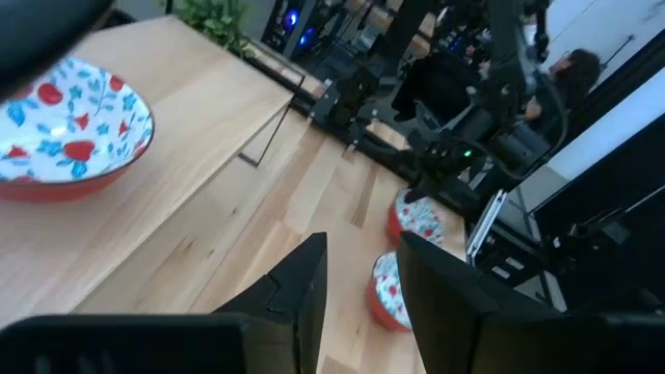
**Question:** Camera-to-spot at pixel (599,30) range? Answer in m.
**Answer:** 3.01m.

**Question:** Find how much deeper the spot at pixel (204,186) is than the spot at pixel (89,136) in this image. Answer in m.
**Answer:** 0.05m.

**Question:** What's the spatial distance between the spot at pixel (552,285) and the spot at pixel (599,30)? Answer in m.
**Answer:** 2.34m.

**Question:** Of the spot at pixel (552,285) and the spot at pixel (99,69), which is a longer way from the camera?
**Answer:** The spot at pixel (552,285).

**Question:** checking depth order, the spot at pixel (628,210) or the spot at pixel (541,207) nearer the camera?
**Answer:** The spot at pixel (628,210).

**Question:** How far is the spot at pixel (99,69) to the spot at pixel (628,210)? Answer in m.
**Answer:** 2.92m.

